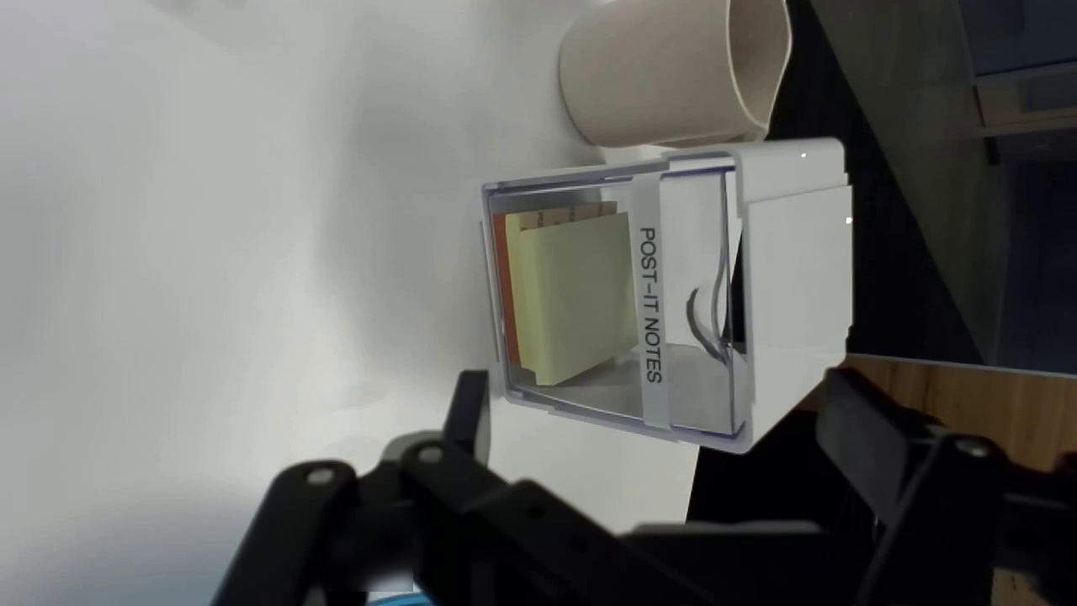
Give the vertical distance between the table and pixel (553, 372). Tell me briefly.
Pixel (553, 372) is 0.036 metres above the table.

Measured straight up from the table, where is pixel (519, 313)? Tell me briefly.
Relative to the table, the height of pixel (519, 313) is 0.022 metres.

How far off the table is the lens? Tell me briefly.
The camera is 0.229 metres above the table.

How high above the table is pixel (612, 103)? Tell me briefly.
Measured up from the table, pixel (612, 103) is at 0.038 metres.

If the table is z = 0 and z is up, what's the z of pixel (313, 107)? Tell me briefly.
Relative to the table, the height of pixel (313, 107) is 0.000 metres.

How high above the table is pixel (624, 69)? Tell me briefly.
Pixel (624, 69) is 0.050 metres above the table.

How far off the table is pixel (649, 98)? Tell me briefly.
Relative to the table, the height of pixel (649, 98) is 0.061 metres.

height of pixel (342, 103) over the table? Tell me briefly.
Pixel (342, 103) is 0.000 metres above the table.

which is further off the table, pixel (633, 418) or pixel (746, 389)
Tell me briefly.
The one that's higher is pixel (746, 389).

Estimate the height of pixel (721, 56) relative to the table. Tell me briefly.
Measured up from the table, pixel (721, 56) is at 0.102 metres.

